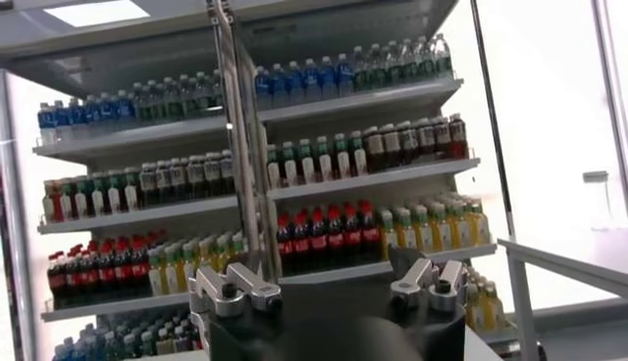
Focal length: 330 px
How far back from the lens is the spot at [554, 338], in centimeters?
Its depth is about 179.6cm.
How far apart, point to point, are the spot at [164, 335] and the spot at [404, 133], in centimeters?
Looks like 128.2cm.
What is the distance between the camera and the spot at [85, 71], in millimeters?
Approximately 1551mm.
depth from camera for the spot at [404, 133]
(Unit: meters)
Close to 1.348m.
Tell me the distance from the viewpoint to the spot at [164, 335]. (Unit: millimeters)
I'd estimate 1310mm.
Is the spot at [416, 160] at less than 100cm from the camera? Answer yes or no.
No
